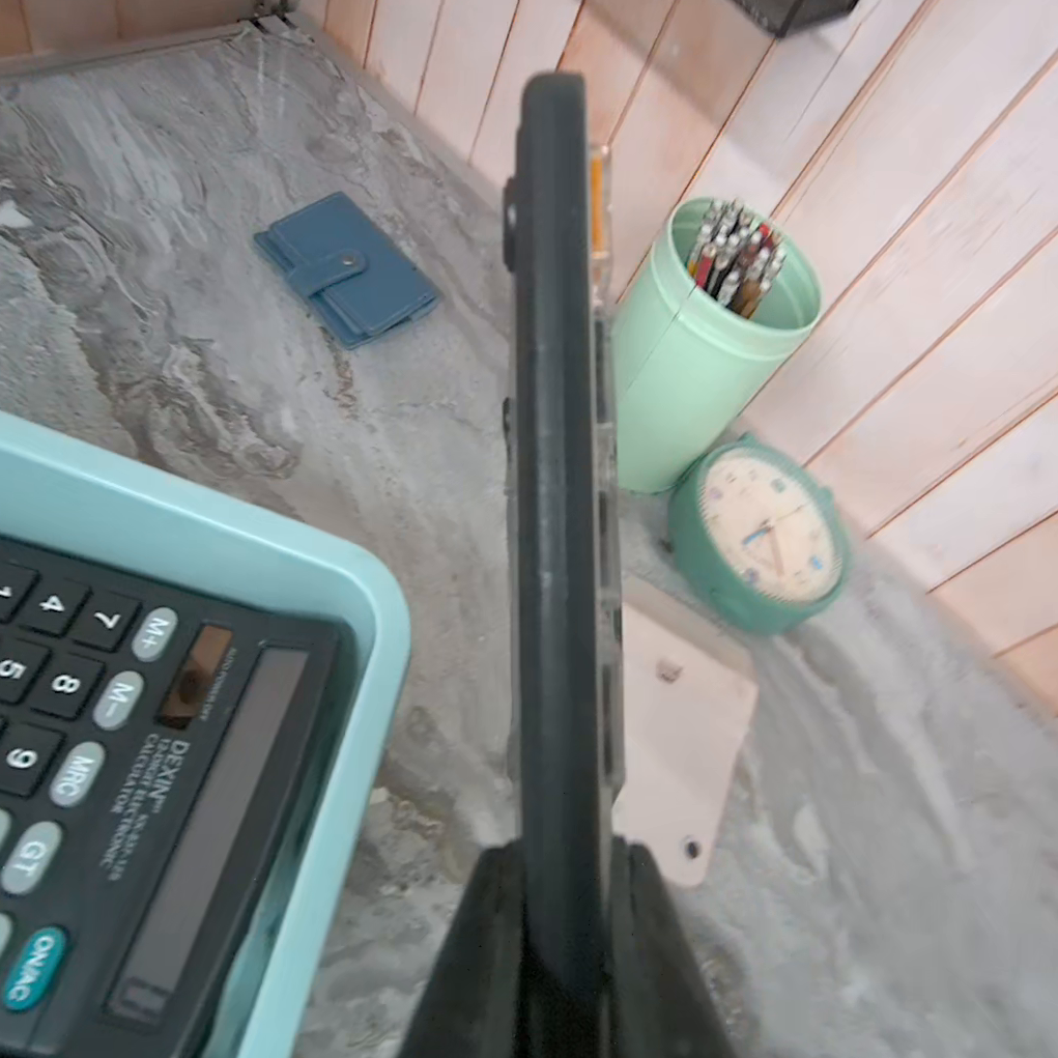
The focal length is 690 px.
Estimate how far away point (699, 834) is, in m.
0.372
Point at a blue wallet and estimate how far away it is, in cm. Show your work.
Pixel: (331, 250)
Endpoints: (297, 212), (395, 324)
Size in the image = √((395 − 297)² + (324 − 212)²) = 149 px
Actual size ≈ 10.6 cm
Depth = focal length × actual size ÷ size in the image = 690 × 10.6 ÷ 149 = 49.1 cm
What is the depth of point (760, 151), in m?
0.512
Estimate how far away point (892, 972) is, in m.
0.386
